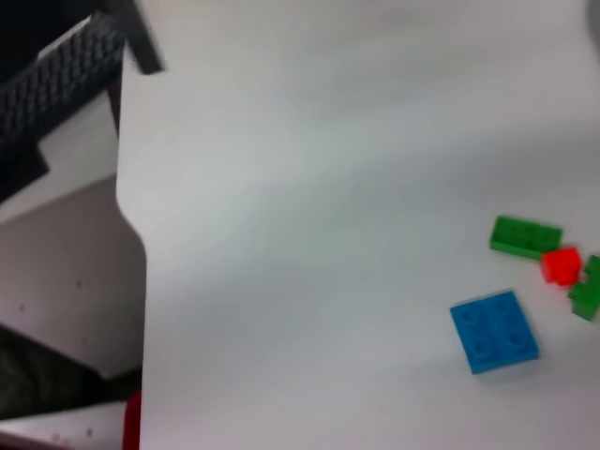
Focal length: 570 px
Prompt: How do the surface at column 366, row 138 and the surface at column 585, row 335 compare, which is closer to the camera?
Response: surface at column 585, row 335

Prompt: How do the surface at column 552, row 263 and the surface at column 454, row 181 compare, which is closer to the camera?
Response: surface at column 552, row 263

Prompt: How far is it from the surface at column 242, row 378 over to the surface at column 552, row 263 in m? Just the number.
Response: 0.16

